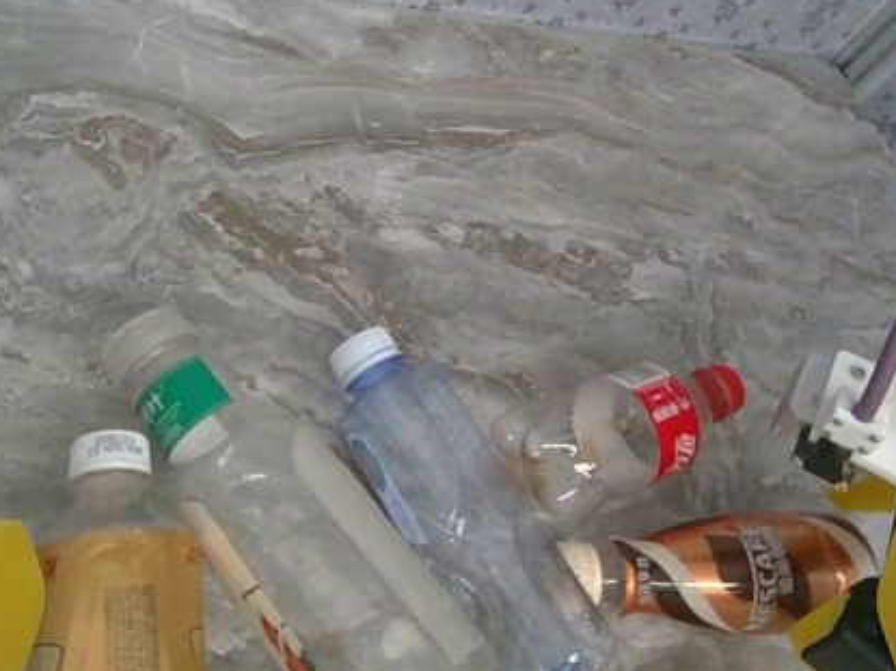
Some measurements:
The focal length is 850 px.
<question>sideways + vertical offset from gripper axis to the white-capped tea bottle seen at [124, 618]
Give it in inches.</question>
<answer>4.3 inches left, 6.2 inches down</answer>
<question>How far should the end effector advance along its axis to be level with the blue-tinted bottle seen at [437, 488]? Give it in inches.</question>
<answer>9.6 inches</answer>
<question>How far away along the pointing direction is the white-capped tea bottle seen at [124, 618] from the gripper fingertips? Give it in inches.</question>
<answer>5.1 inches</answer>
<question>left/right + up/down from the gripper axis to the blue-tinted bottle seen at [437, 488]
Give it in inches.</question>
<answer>0.3 inches left, 7.9 inches down</answer>
